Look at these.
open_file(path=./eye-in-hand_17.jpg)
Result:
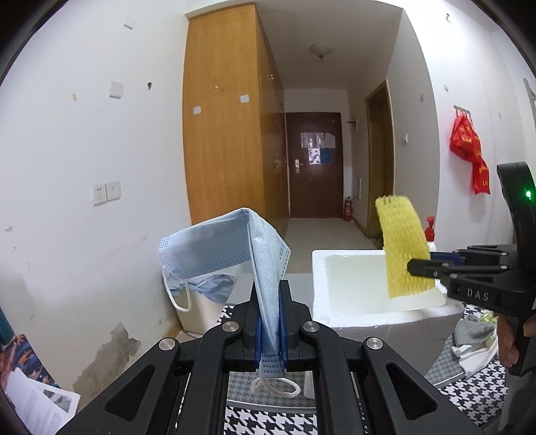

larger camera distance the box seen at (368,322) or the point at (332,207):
the point at (332,207)
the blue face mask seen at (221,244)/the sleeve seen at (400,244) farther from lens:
the sleeve
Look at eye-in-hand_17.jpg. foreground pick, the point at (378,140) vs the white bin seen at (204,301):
the white bin seen at (204,301)
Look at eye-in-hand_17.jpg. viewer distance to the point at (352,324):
0.158 metres
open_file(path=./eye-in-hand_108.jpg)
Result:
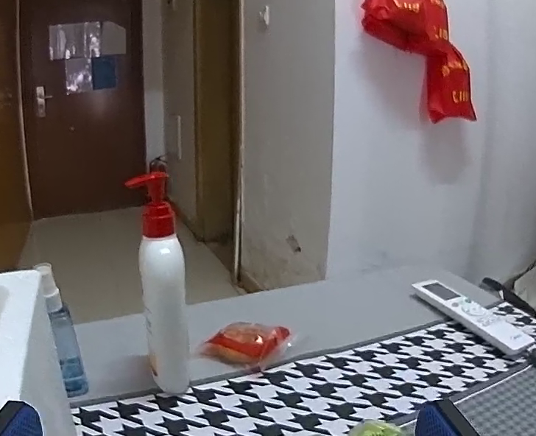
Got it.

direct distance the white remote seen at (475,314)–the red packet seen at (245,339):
0.285 metres
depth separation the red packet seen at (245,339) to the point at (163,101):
3.173 metres
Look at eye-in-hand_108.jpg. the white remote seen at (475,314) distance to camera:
0.505 metres
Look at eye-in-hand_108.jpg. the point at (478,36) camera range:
1.567 metres
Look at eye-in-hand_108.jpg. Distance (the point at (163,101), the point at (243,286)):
2.010 metres
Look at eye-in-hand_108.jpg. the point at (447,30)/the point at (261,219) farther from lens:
the point at (261,219)
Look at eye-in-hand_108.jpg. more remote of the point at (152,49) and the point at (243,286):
the point at (152,49)
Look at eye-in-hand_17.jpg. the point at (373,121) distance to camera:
2.199 metres
